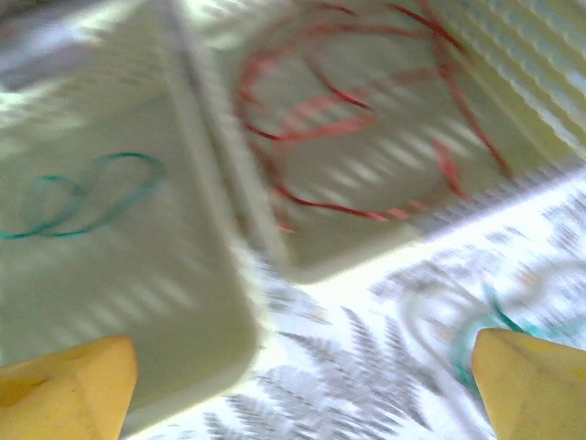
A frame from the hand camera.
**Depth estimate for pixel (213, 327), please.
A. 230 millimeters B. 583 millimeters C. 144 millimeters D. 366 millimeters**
A.

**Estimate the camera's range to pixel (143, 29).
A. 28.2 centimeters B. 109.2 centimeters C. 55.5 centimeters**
A.

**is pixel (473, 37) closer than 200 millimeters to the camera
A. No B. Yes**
A.

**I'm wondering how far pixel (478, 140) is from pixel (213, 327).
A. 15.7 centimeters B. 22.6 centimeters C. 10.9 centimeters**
B.

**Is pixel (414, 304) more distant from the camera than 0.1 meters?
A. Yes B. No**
A.

